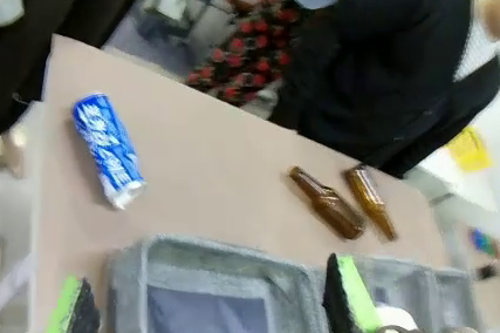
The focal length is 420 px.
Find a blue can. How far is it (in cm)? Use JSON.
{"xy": [98, 123], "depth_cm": 49.9}
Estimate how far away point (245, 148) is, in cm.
73.2
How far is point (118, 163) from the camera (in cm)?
48.9
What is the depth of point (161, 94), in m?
0.667
